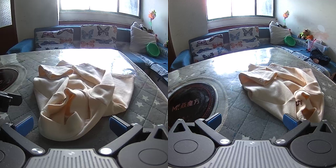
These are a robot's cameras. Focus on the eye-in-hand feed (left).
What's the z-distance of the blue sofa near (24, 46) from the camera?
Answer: Roughly 1.30 m
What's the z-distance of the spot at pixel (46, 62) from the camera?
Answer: Roughly 0.48 m
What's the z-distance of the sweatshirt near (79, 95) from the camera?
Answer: Roughly 0.21 m
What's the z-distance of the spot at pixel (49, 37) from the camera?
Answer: Roughly 1.65 m
